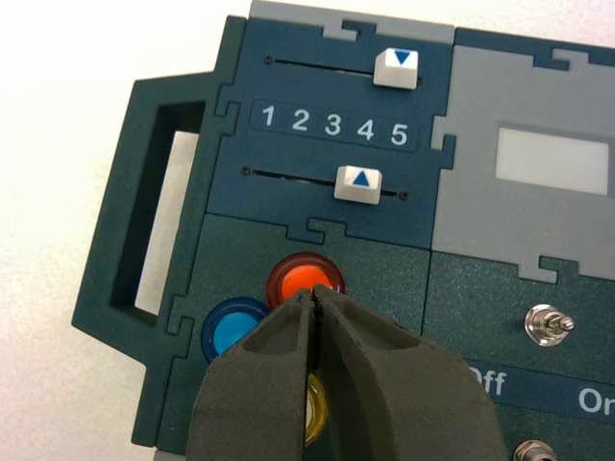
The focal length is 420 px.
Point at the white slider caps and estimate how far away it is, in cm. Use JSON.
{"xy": [357, 185], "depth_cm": 17.0}
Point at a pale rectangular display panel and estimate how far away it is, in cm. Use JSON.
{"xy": [553, 161], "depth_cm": 18.5}
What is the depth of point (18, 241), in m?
0.276
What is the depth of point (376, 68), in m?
0.187
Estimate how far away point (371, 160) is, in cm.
18.7
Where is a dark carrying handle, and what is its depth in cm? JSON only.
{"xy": [123, 206], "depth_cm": 18.8}
